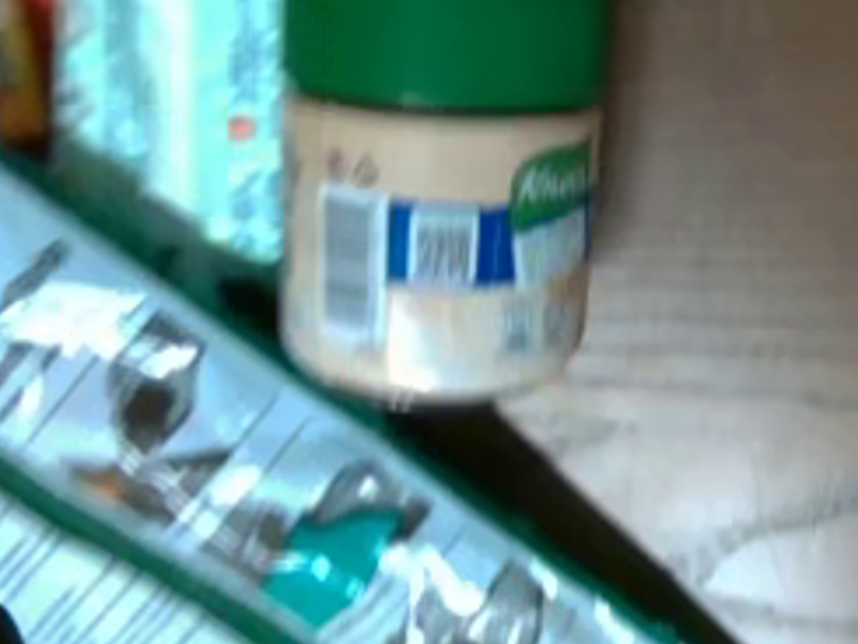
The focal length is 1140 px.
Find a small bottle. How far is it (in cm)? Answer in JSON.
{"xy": [443, 57], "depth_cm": 20.7}
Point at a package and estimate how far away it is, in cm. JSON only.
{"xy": [8, 414], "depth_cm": 26.7}
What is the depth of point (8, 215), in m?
0.252
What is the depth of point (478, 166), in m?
0.214
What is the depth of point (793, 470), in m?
0.292
